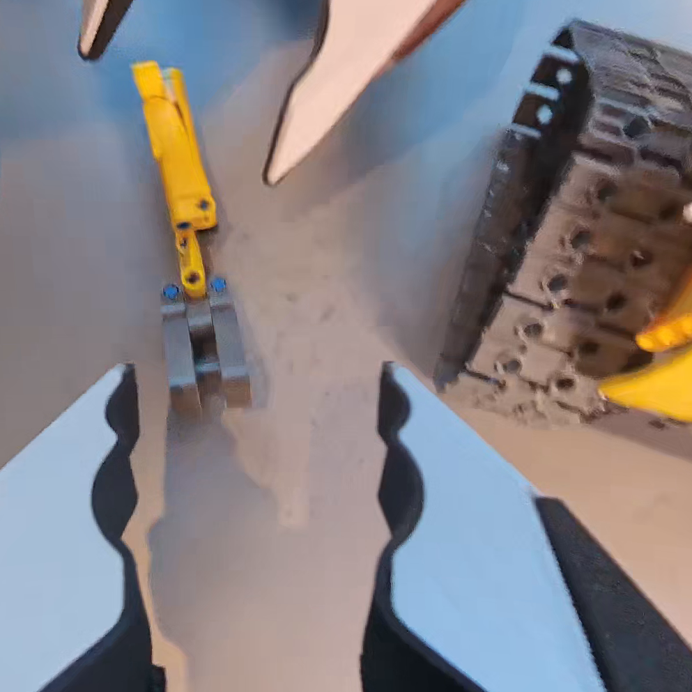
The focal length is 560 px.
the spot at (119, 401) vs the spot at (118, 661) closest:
The spot at (118, 661).
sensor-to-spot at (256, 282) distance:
8 inches.
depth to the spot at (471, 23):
10 inches.
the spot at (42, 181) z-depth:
8 inches.
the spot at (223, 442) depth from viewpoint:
7 inches.
